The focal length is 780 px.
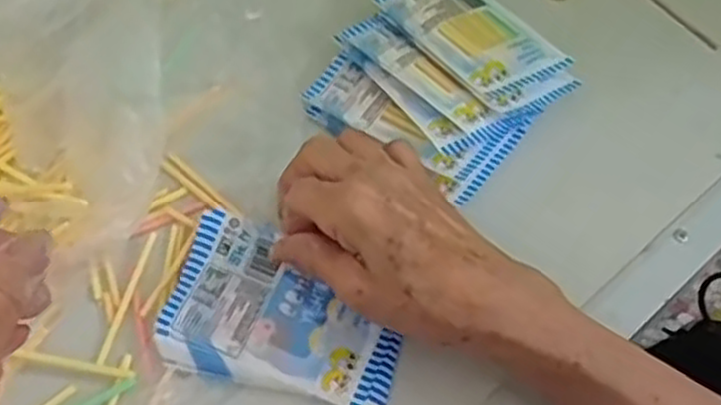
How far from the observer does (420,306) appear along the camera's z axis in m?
0.31

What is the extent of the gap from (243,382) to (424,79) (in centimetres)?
18.1

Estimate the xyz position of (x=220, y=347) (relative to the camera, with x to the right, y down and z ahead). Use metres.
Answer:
(-0.065, 0.068, 0.362)

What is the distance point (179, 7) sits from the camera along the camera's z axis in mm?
437

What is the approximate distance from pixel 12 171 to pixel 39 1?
0.09m

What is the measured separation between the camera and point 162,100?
39.2 cm

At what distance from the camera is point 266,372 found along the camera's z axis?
0.36 m

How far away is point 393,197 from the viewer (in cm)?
33.1

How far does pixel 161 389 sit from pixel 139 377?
0.042ft

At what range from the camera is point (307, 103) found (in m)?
0.42

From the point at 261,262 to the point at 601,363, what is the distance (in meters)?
0.16

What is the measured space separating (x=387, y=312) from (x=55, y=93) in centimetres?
20.5

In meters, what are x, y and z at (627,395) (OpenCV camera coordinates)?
(0.107, 0.077, 0.314)

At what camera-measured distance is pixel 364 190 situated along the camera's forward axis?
330 mm

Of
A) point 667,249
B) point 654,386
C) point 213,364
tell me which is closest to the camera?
point 654,386

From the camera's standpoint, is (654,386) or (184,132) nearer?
(654,386)

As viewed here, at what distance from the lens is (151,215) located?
0.40 m

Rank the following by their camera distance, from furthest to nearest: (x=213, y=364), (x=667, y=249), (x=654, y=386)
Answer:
(x=667, y=249) → (x=213, y=364) → (x=654, y=386)

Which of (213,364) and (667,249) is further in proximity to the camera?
(667,249)

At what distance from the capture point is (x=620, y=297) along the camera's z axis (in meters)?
0.39

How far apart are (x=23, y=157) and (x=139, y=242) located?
7.5 cm

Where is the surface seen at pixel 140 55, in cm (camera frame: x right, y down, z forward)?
(-11.3, -7.5, 39.6)

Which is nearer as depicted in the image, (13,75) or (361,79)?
(13,75)
